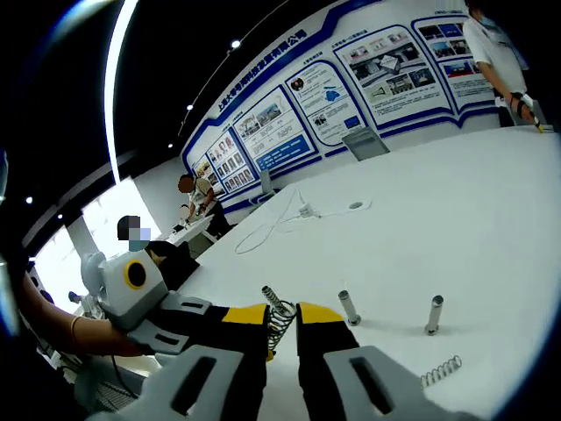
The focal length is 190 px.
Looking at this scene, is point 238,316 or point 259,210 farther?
point 259,210

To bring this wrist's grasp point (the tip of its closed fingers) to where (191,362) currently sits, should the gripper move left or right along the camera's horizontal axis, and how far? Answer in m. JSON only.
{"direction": "left", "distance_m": 0.038}

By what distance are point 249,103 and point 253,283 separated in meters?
2.780

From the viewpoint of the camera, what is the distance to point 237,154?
313.8cm

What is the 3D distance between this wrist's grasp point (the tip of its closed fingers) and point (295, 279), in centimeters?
22.8

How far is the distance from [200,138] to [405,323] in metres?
4.246

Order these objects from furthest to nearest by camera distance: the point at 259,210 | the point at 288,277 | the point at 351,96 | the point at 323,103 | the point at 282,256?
1. the point at 323,103
2. the point at 351,96
3. the point at 259,210
4. the point at 282,256
5. the point at 288,277

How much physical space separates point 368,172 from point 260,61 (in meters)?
2.389

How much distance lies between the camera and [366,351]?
5.1 cm

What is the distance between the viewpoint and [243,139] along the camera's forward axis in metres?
2.880

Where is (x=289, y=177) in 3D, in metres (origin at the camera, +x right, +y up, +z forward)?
(0.091, 0.613, 2.818)

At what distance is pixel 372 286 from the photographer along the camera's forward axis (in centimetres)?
23.3

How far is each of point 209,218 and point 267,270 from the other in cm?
205.5

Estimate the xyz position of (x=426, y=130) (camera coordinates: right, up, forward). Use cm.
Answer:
(153.6, 93.5, 137.3)

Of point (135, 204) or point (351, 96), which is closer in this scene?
point (351, 96)

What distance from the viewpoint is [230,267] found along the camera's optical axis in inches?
21.26

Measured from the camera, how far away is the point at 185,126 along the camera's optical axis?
349.0 cm

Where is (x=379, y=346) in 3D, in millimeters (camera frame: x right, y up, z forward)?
(106, -143, 145)

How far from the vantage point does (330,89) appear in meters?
1.716

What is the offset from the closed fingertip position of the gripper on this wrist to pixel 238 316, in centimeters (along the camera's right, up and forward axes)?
(-2.8, 1.0, -4.1)

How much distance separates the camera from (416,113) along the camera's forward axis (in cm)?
133.8

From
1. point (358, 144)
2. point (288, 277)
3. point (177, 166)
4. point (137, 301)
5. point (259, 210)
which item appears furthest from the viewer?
point (177, 166)

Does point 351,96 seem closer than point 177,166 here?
Yes

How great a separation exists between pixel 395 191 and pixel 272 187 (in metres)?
2.771

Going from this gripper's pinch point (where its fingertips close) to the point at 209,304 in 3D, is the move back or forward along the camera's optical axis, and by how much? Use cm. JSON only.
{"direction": "forward", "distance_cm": 3.1}

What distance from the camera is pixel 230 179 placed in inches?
142.72

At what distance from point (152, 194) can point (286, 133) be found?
3.625m
